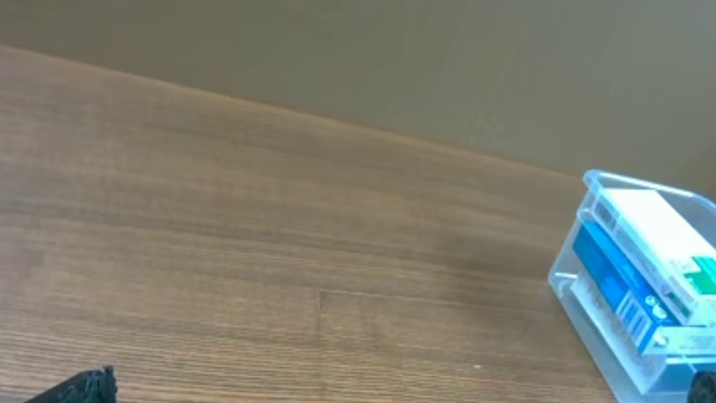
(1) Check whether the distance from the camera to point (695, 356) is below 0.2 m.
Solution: No
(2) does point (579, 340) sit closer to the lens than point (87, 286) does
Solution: No
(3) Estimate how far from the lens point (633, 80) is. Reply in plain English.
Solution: Depth: 0.630 m.
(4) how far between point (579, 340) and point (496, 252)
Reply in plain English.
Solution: approx 0.104 m
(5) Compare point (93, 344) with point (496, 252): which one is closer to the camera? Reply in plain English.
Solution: Point (93, 344), by the look of it.
